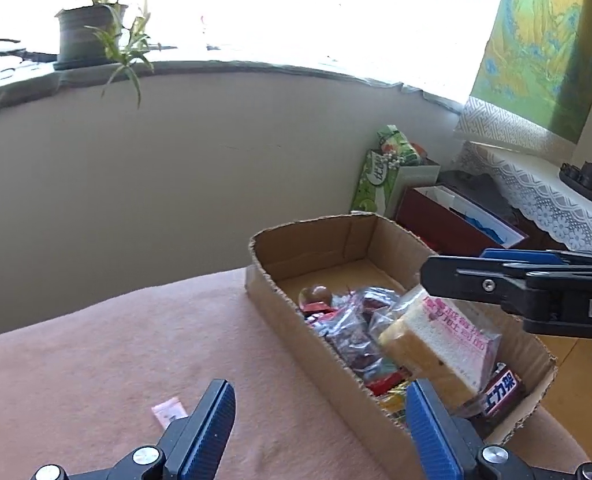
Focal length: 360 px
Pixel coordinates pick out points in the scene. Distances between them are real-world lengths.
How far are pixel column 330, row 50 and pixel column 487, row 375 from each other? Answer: 165.4 cm
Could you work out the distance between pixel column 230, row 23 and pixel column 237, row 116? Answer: 84.4 cm
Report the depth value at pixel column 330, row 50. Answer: 152.7 cm
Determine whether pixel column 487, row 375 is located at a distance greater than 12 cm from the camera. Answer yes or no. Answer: yes
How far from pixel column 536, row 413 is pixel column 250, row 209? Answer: 70.6 cm
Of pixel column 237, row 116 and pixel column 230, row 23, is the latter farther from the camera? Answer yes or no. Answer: yes
